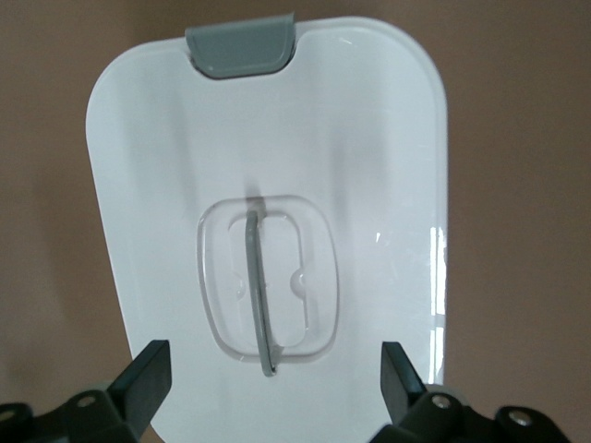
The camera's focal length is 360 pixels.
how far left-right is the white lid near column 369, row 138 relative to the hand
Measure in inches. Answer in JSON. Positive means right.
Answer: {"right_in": 2.1}
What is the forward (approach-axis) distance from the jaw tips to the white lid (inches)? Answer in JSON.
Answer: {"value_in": 2.4}
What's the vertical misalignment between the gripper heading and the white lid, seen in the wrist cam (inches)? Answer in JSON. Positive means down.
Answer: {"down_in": -4.3}
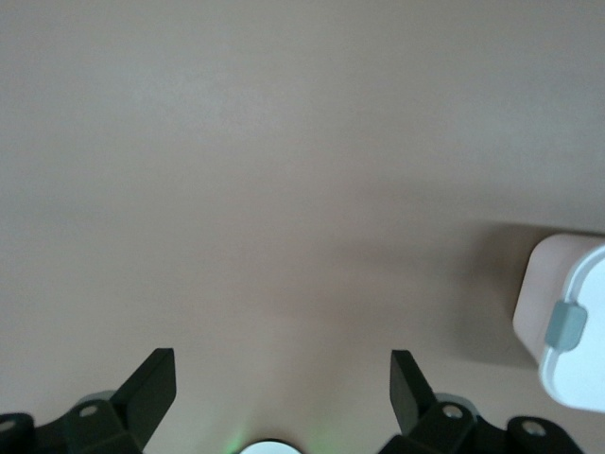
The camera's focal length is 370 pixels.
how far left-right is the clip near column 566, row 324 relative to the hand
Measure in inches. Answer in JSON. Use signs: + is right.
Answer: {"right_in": 13.2}
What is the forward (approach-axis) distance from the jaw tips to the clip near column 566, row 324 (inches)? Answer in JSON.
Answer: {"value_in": 11.2}
